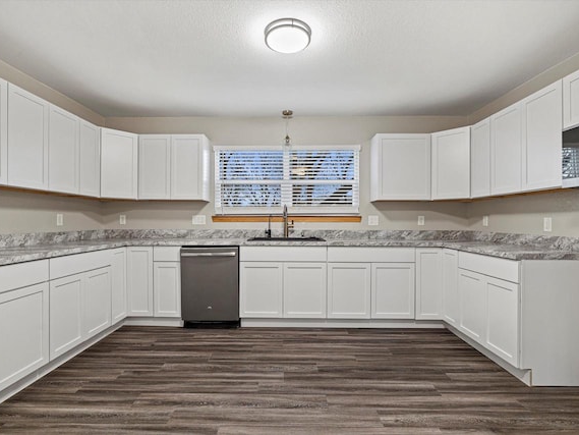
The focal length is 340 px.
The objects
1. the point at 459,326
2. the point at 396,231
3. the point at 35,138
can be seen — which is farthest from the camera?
the point at 396,231

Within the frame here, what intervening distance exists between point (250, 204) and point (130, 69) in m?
1.98

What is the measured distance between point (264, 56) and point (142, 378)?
2.62 m

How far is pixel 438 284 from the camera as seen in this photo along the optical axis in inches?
141

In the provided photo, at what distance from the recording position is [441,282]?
140 inches

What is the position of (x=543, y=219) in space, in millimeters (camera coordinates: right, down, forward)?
(2217, 18, 3002)

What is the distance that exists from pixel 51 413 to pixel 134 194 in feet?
7.94

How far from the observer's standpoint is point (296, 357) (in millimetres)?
2830

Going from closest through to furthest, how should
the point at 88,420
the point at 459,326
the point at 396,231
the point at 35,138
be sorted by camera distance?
1. the point at 88,420
2. the point at 35,138
3. the point at 459,326
4. the point at 396,231

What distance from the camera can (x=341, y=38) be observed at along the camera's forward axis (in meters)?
2.42

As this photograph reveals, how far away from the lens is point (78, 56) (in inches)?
104

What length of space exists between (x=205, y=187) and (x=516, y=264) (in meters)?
3.13

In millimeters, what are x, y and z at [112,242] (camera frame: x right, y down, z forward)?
(-1809, 260, 3367)

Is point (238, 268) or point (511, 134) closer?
point (511, 134)

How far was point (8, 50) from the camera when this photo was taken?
254 centimetres

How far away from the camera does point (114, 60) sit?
8.92 ft

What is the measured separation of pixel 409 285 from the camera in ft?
11.8

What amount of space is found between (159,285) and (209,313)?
617 millimetres

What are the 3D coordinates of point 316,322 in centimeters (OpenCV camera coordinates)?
(29, 113, 363)

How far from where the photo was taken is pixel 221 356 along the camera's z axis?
2.83 meters

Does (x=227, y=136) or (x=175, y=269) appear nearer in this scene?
(x=175, y=269)

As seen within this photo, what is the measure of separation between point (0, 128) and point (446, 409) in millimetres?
3502
